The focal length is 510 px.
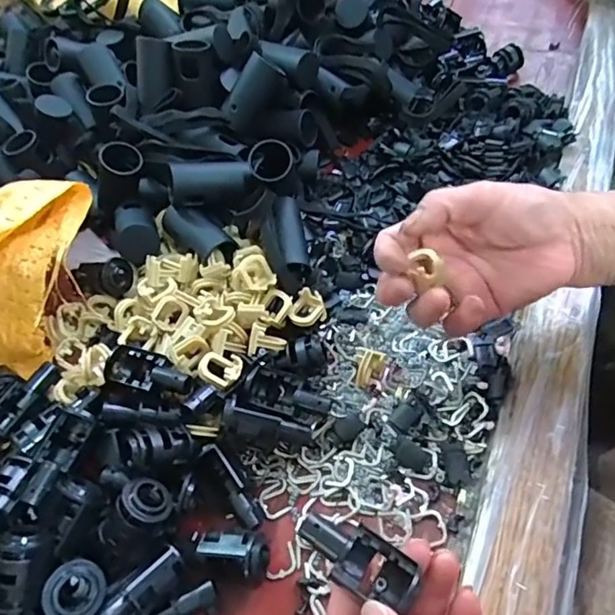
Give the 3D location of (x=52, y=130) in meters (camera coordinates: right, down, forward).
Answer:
(-0.232, -0.161, 0.462)

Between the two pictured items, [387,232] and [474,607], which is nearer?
[474,607]

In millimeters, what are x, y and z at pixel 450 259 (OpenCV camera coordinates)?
(85, -29, 301)

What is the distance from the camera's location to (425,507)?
0.292m

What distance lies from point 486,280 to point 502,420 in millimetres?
86

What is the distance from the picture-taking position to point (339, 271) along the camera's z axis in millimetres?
384

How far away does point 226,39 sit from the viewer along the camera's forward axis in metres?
0.442

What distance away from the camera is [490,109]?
1.526ft

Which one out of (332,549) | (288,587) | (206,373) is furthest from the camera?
(206,373)

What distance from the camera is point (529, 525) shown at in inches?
10.56

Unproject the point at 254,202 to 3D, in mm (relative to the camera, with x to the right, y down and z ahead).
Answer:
(-39, -77, 374)

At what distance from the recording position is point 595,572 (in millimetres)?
273

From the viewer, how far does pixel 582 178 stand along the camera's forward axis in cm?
41.4

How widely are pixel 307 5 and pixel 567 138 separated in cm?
26.3

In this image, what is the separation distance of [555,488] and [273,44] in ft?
1.353

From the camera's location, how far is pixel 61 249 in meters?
0.332

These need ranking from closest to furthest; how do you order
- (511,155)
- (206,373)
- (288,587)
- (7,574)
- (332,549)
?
(332,549)
(7,574)
(288,587)
(206,373)
(511,155)

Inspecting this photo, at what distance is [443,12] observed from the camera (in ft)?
1.797

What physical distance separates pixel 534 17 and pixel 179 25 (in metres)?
0.404

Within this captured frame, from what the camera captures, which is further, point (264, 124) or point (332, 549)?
point (264, 124)

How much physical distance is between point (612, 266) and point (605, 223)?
24 mm

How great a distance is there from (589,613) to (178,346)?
27.2 cm

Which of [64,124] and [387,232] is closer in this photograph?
[387,232]
